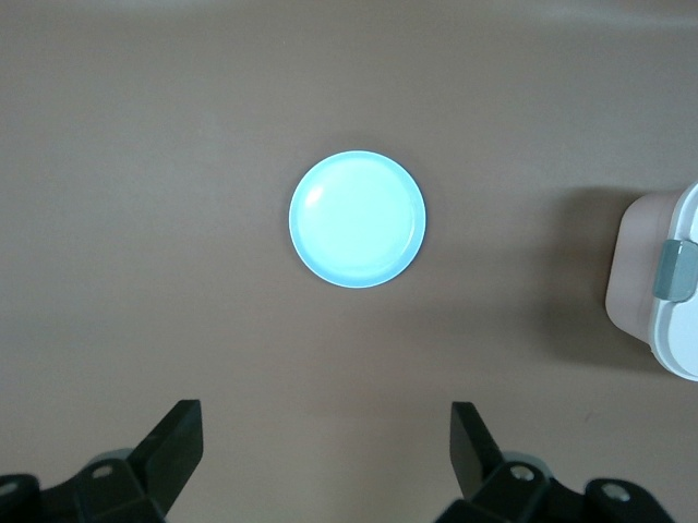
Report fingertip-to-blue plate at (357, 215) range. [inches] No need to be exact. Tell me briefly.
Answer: approx 17 inches
